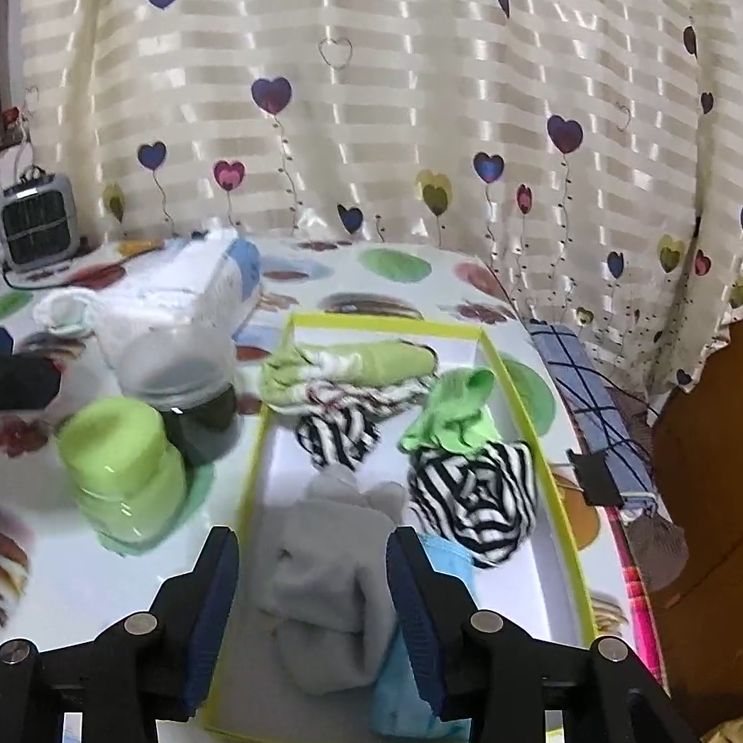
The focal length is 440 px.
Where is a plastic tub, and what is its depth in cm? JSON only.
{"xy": [182, 371], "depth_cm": 22.1}
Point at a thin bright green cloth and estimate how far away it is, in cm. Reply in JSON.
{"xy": [454, 422], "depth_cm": 21.5}
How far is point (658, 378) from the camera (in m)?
0.72
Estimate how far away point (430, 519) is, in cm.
20.7
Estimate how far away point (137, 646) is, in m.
0.07
